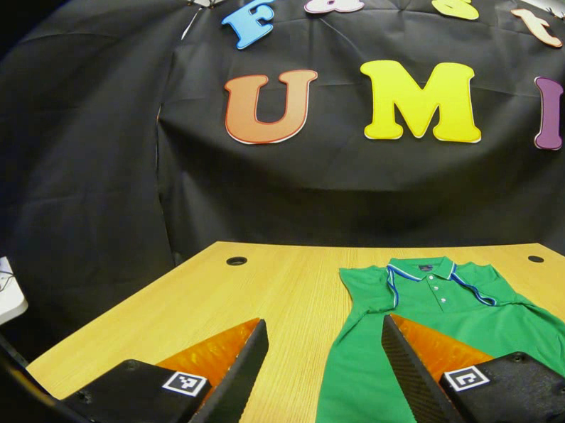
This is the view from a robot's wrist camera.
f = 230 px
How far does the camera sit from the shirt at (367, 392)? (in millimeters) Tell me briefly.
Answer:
The depth at the shirt at (367, 392) is 151 millimeters.
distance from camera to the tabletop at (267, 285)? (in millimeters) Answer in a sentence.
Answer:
Seen from the camera, the tabletop at (267, 285) lies at a depth of 417 millimeters.
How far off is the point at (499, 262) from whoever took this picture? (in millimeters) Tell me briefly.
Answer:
The depth at the point at (499, 262) is 357 millimeters.
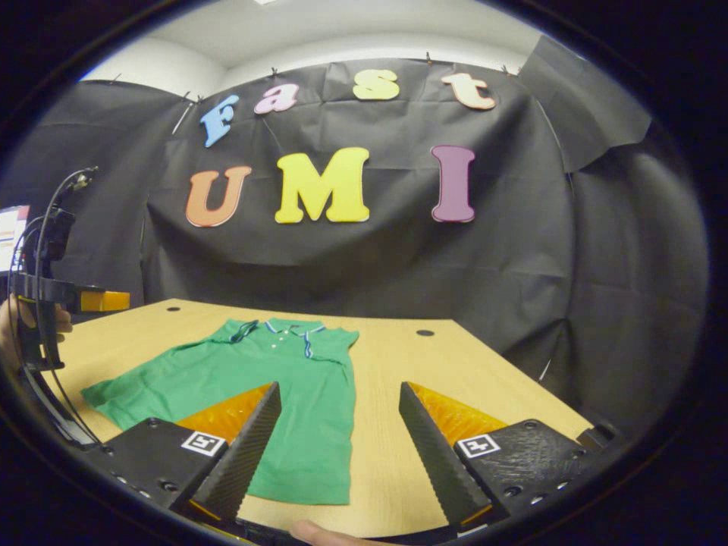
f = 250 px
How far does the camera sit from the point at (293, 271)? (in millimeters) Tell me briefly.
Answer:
The depth at the point at (293, 271) is 832 millimeters.
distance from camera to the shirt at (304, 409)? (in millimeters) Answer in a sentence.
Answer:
Seen from the camera, the shirt at (304, 409) lies at a depth of 300 millimeters.
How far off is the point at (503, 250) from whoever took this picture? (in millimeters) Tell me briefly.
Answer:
The depth at the point at (503, 250) is 710 millimeters.
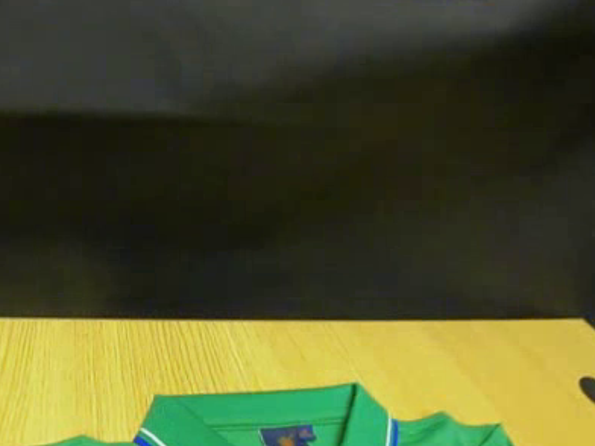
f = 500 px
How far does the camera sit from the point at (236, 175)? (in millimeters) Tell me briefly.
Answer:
The depth at the point at (236, 175) is 341 millimeters.
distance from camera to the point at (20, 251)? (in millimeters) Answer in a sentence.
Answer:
Seen from the camera, the point at (20, 251) lies at a depth of 289 millimeters.
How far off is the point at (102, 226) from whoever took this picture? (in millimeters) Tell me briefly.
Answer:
The depth at the point at (102, 226) is 311 millimeters.
